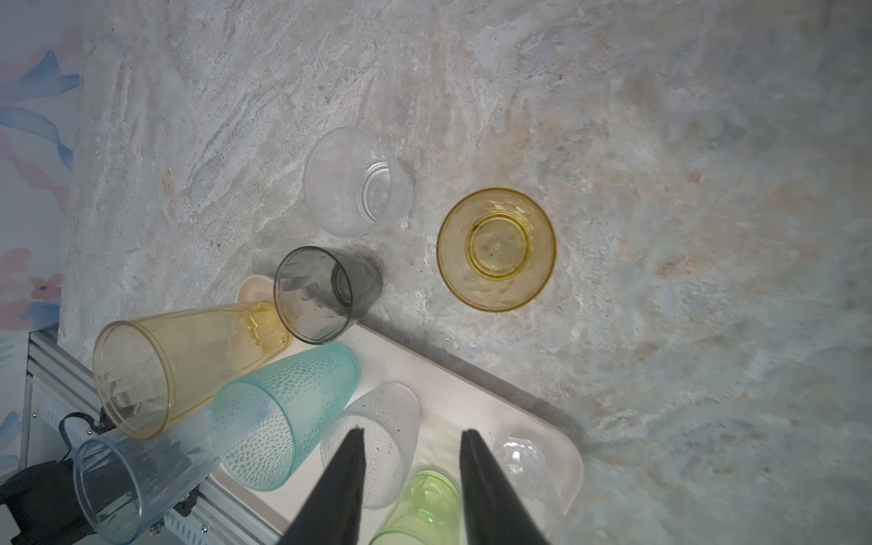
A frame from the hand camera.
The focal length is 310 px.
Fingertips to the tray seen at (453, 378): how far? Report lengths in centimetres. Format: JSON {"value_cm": 19}
